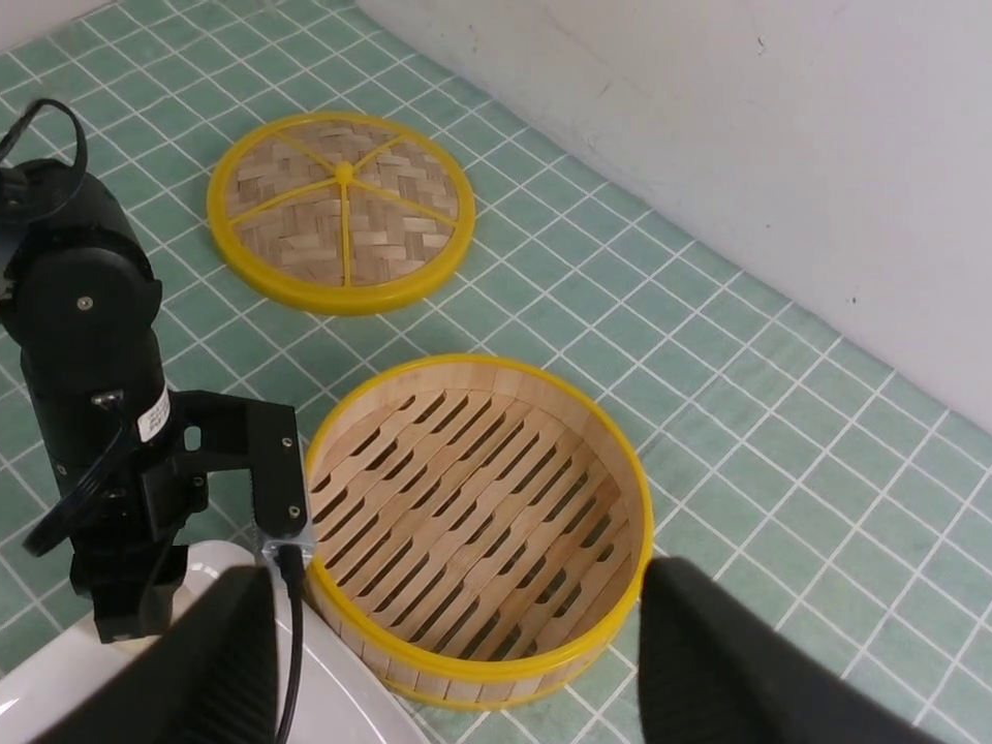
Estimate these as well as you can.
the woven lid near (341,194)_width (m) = 0.219
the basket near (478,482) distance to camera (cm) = 63.3
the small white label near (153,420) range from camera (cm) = 42.5
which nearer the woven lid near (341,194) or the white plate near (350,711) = white plate
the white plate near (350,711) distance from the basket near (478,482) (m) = 0.170
